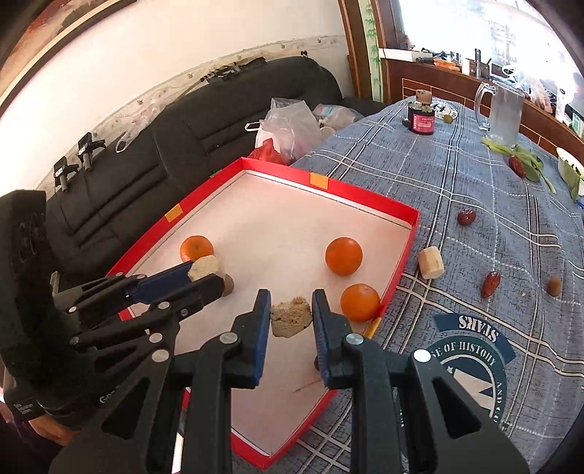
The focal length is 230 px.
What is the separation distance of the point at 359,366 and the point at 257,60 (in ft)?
4.472

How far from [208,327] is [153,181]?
90.6 centimetres

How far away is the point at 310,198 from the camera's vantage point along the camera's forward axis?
0.902ft

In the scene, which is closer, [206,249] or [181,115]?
[206,249]

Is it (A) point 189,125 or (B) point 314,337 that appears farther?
(A) point 189,125

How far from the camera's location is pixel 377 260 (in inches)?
8.03

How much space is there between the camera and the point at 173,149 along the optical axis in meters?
0.828

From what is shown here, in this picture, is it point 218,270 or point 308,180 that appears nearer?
point 218,270

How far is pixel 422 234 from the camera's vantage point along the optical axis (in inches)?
8.46

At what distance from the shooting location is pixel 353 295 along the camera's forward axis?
0.162 meters

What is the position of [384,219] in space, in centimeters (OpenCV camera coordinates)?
(10.6, -2.4, 23.4)

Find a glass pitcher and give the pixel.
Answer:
(503,113)

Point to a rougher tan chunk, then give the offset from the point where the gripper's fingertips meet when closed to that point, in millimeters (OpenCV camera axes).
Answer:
(291, 316), offset (0, 3, -16)

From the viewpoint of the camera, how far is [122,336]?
0.081 meters

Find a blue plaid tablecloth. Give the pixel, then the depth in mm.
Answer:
[456,175], 262 mm

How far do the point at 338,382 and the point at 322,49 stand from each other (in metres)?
1.710

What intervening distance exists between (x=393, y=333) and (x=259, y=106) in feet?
3.581

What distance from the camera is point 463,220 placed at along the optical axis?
20.2 centimetres

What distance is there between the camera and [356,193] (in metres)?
0.243

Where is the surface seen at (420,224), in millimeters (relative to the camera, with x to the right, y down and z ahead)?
(150, -19, 225)
